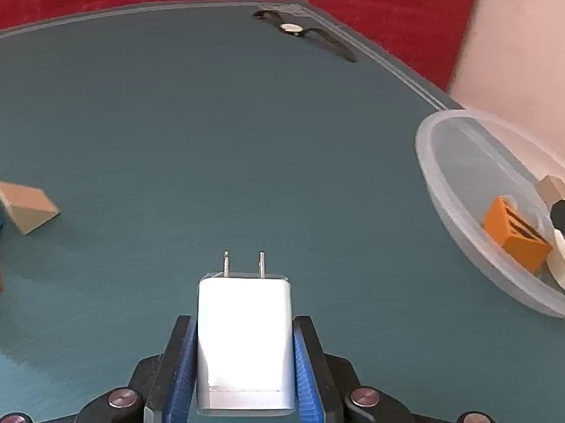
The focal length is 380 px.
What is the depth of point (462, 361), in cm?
17.4
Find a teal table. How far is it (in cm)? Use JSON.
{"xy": [137, 142], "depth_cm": 26.7}
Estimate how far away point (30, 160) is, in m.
0.243
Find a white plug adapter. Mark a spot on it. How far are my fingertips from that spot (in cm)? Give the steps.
Where the fingertips would meet: at (248, 327), depth ≈ 13.1 cm
White plug adapter: at (245, 344), depth ≈ 10.8 cm
Ahead = object depth − fingertip depth = 10.8 − 13.1 = -2.3 cm
Right of the fingertips ≈ -0.1 cm
Down from the fingertips ≈ -0.1 cm
Distance = √(ahead² + right² + down²) = √((-2.3)² + (-0.1)² + (-0.1)²) = 2.3 cm
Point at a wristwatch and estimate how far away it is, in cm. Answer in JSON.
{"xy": [295, 31], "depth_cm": 45.1}
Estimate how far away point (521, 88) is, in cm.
69.1
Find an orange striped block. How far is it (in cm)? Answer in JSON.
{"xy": [517, 233], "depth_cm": 20.3}
